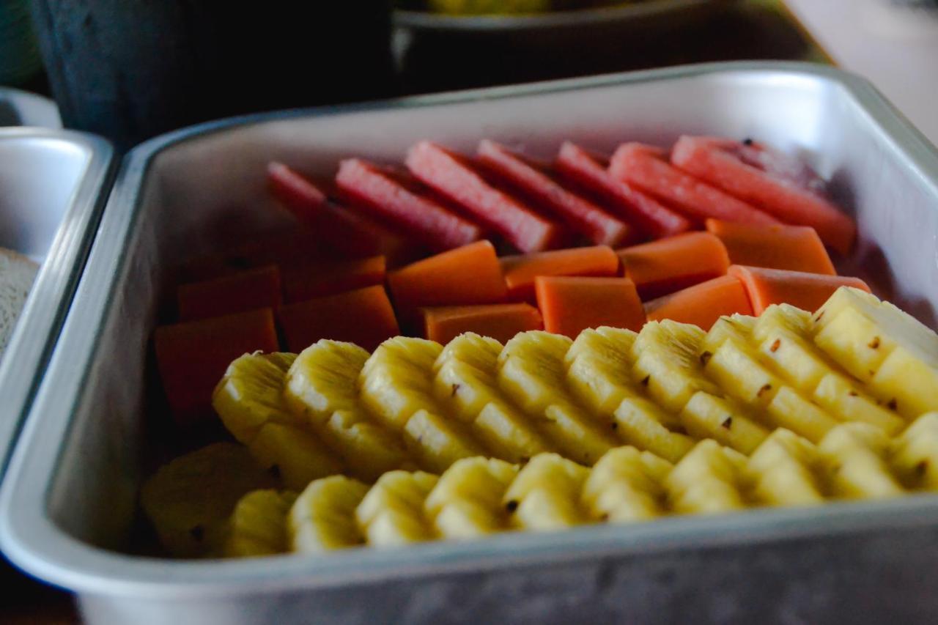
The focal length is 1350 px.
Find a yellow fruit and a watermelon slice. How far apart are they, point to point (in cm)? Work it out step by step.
Yellow fruit: at (201, 497), depth ≈ 53.3 cm
Watermelon slice: at (766, 184), depth ≈ 73.1 cm
Difference across the image ≈ 30.3 cm
Depth difference = 73.1 - 53.3 = 19.8 cm
Total distance = √(difference across the image² + depth difference²) = √(30.3² + 19.8²) = 36.2 cm
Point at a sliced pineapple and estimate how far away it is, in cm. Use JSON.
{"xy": [815, 368], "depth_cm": 51.9}
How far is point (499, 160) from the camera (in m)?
0.751
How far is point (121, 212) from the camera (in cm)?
65.9
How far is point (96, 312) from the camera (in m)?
0.575
